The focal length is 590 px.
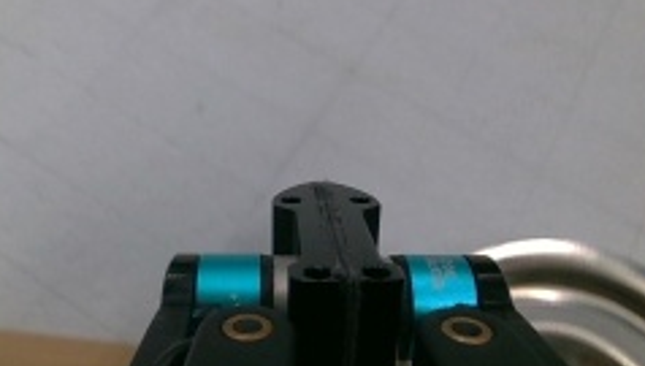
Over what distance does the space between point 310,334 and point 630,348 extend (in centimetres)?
5.6

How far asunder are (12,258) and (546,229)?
0.11m

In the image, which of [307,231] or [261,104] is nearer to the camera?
[307,231]

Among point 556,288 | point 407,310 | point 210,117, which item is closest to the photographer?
point 407,310

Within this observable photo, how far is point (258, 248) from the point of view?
0.378 feet

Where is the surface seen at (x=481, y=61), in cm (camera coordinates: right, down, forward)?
(3.8, -2.9, 14.8)

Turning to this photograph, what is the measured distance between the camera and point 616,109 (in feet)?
0.48

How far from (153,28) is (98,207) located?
47 mm

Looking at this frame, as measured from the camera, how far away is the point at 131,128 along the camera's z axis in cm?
12.2

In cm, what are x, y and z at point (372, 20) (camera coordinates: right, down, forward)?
(1.2, -4.0, 14.8)

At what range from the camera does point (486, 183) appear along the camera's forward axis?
0.432 ft

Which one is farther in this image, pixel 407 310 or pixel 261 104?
pixel 261 104

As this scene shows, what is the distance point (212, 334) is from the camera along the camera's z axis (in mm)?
67

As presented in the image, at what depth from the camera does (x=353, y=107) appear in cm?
13.5

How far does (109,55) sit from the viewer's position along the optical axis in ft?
0.42

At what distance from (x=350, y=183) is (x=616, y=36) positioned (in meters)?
0.09

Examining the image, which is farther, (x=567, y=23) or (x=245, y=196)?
(x=567, y=23)

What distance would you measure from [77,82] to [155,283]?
0.05m

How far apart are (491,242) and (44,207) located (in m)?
0.09

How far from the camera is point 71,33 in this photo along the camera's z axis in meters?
0.13

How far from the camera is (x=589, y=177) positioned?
137 millimetres

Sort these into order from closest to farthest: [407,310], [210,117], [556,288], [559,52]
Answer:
[407,310]
[556,288]
[210,117]
[559,52]

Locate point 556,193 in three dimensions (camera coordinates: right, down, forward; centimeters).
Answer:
(5.1, 0.3, 13.4)
